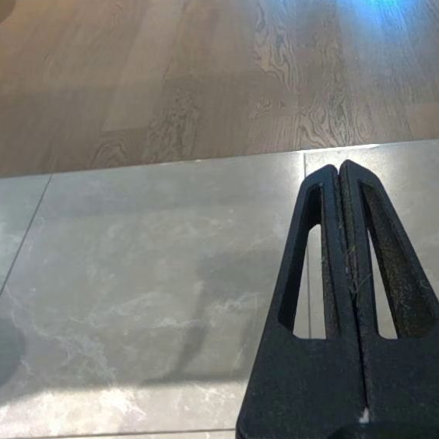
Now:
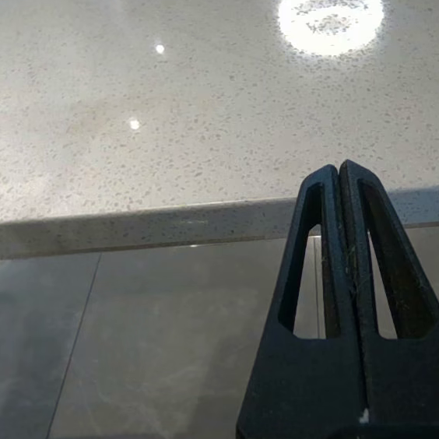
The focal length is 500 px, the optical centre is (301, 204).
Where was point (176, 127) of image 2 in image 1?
out of view
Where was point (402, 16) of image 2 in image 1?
out of view
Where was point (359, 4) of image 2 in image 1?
out of view
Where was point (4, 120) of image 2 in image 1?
out of view
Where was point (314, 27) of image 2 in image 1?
out of view
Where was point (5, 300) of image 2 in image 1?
out of view
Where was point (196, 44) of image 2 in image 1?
out of view
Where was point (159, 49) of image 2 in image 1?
out of view
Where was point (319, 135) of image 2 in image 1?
out of view
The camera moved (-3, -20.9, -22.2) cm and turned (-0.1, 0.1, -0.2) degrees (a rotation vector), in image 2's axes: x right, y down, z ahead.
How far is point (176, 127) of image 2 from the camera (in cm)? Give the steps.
Same point in image 1: out of view, so can't triangulate
Depth by eye ≈ 39.8 cm
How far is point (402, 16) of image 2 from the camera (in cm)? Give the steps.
Same point in image 1: out of view, so can't triangulate
Depth by eye ≈ 47.4 cm
